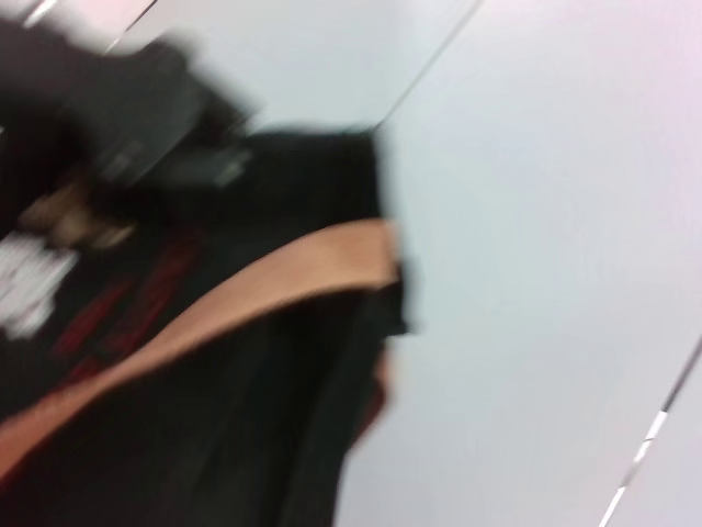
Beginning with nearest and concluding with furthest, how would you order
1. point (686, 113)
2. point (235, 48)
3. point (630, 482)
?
point (630, 482), point (686, 113), point (235, 48)

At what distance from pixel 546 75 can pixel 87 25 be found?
54.0 centimetres

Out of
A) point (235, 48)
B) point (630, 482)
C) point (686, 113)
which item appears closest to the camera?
point (630, 482)

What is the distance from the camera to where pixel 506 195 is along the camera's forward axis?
2.154ft

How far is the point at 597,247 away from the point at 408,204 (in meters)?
0.183

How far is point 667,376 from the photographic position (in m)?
0.566

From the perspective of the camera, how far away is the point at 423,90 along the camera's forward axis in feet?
2.391

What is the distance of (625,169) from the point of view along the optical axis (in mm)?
646

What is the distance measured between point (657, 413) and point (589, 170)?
23.7 cm

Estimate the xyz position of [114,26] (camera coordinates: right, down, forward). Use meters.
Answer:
(-0.301, -0.294, 0.827)

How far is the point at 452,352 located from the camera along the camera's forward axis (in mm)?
597

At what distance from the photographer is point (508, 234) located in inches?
25.14

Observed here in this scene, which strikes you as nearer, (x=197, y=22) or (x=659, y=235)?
(x=659, y=235)

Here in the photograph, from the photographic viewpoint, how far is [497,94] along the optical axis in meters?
0.709

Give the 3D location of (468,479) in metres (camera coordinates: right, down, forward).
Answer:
(0.091, 0.176, 0.550)

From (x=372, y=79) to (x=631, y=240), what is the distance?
327 mm

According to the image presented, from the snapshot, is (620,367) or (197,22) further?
(197,22)

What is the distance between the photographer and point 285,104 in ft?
2.468

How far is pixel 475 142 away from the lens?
2.259ft

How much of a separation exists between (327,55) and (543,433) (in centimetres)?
47.8

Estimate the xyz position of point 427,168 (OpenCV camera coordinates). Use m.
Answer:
(0.071, -0.100, 0.685)

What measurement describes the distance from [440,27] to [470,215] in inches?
9.71

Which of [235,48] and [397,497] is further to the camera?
[235,48]
